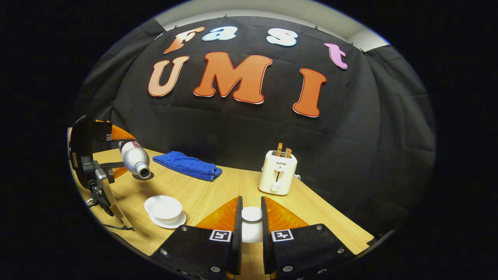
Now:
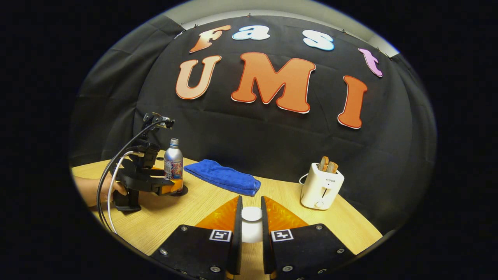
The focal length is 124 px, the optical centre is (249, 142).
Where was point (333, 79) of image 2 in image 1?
[290, 72]
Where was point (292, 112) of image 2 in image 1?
[248, 104]
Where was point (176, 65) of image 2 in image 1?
[151, 65]
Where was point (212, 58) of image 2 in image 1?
[181, 59]
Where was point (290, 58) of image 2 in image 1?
[248, 55]
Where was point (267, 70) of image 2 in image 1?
[227, 67]
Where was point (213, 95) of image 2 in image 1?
[179, 92]
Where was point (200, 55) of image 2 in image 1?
[172, 55]
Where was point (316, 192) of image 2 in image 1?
[270, 176]
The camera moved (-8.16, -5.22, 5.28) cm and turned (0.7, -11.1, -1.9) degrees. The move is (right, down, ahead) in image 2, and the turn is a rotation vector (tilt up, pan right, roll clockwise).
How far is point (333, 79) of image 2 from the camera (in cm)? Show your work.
In image 1: (290, 72)
Lens distortion: too large to triangulate
Depth ≈ 41.3 cm
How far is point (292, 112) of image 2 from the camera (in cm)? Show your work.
In image 1: (248, 104)
Lens distortion: too large to triangulate
Depth ≈ 51.8 cm
